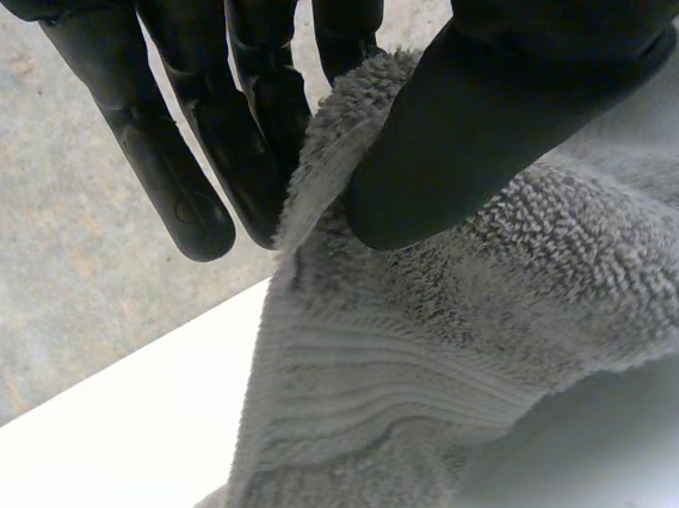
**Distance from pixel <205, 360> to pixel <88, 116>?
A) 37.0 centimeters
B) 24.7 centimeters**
A) 37.0 centimeters

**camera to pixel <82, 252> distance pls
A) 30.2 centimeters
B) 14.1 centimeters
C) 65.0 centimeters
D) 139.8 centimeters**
C) 65.0 centimeters

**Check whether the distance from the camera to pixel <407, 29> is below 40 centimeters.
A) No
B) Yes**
A) No

